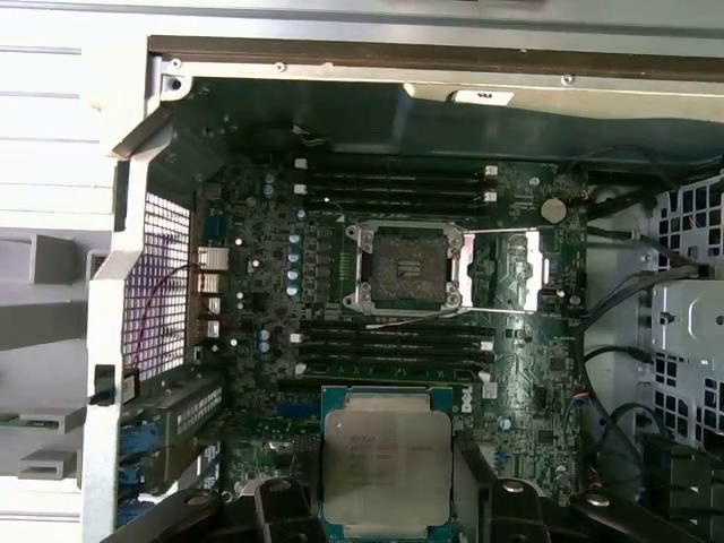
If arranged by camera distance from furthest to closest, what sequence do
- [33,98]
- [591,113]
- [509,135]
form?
[33,98] → [509,135] → [591,113]

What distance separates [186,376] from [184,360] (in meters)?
0.01

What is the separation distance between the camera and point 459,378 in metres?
0.35

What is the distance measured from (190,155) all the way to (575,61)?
21.4 cm

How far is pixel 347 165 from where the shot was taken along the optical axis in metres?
0.36

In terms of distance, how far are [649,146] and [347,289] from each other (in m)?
0.24

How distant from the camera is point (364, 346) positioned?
35.8cm

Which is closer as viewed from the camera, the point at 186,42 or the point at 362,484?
the point at 362,484

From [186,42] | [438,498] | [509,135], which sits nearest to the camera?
[438,498]

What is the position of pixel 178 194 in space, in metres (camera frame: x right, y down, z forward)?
(-0.123, -0.056, 0.303)

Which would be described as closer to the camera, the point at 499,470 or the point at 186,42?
the point at 186,42

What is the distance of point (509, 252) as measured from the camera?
1.181 feet

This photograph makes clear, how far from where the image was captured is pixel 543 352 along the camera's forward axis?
359mm

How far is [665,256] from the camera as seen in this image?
0.35 meters

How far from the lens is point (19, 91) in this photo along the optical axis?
1.267ft

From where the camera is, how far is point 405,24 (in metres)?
0.39

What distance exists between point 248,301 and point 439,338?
0.507 ft

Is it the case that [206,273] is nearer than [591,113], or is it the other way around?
[591,113]

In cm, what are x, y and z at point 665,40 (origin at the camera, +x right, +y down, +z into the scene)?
(26.9, -20.8, 39.1)

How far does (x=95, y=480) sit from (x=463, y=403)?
0.838 feet

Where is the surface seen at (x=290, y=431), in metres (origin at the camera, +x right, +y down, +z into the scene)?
(-0.047, 0.104, 0.300)

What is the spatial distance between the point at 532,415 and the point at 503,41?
32.0cm

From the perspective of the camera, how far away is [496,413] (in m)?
0.36
